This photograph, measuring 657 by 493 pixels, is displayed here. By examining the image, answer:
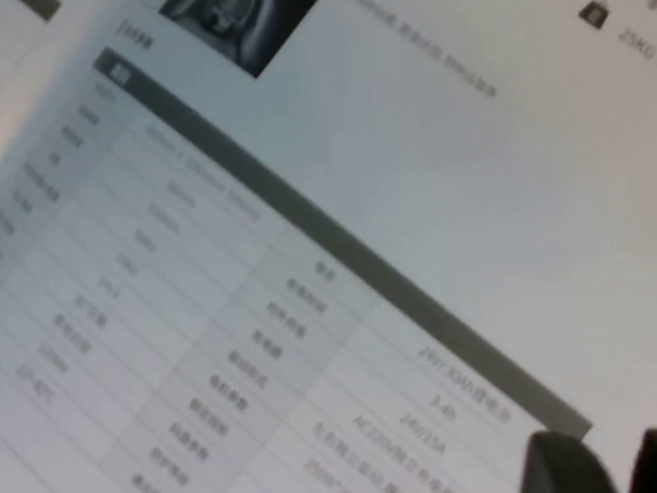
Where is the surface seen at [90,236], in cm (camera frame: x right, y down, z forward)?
(-7.0, -0.3, 23.1)

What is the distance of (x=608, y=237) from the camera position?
21.1cm

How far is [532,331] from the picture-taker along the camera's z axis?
0.207m

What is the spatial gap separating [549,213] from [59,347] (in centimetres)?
14.2

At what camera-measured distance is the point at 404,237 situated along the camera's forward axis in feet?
0.709

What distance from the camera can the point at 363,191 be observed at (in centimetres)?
22.0

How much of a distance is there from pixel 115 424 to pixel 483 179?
0.122m

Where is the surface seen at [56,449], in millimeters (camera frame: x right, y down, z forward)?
(-77, 57, 220)

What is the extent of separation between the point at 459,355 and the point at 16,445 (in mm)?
127

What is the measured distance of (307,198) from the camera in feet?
0.727

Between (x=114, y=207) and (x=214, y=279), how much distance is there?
0.127ft

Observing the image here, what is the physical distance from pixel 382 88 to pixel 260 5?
45mm

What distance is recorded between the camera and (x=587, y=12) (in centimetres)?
22.3

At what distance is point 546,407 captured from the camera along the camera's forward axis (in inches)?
7.98

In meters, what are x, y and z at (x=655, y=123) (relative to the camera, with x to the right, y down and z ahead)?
(0.086, -0.032, 0.216)

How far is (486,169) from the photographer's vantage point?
8.56 inches

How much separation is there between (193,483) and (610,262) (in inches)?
4.90

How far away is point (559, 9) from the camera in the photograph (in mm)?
224
